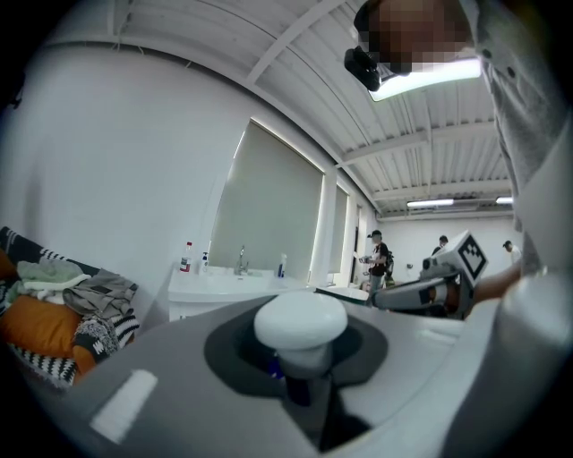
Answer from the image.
Q1. Along the viewing direction, how far away is point <288, 153>? (in m) Leave out the unit.
A1. 1.82

Q2. Determine whether point <205, 301> is positioned farther from the camera than point <233, 220>.
A2. no

Q3. Tell which is farther away: point <254, 261> or point <345, 156>.
A3. point <345, 156>

Q4. What's the spatial distance between point <288, 153> and point <218, 231>? (in m) Leave out the unit.
A4. 1.45

Q5. Check whether the distance from the camera to point <218, 231> exceeds 0.9 m.
A5. yes

